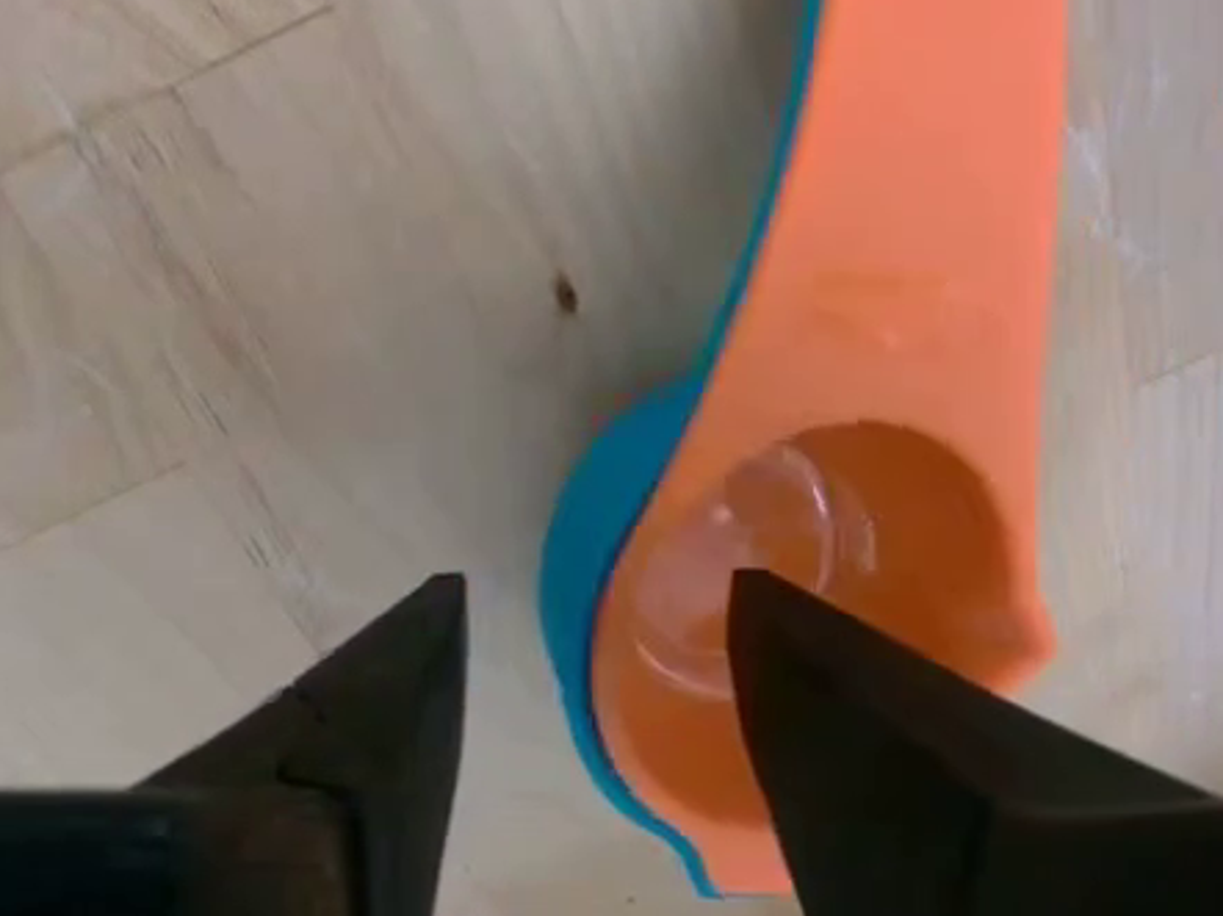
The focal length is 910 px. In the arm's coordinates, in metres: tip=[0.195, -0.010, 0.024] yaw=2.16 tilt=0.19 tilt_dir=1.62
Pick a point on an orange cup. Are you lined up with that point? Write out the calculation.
Orange cup: at (834, 549)
Where the gripper would land: (596, 606)
Error right in the image ≈ 0.042 m
Error up in the image ≈ -0.009 m, after correcting for the viewing angle (in raw pixels, the point is above the landing spot)
Image right, in the arm's axes = (cos(yaw), sin(yaw)) = (cos(2.16), sin(2.16)) = (-0.556, 0.831)
Image up, in the arm's axes = (-sin(yaw), cos(yaw)) = (-0.831, -0.556)
Move = error right · image right + error up · image up = 0.042 · (-0.556, 0.831) + (-0.009) · (-0.831, -0.556) = (-0.016, 0.040) m
Goal = tip + move = (0.195, -0.010) + (-0.016, 0.040) = (0.179, 0.030) m
Length of the move = √((-0.016)² + 0.040²) = 0.043 m
Lined up (within 0.02 m)? 0.043 ≥ 0.02, so no
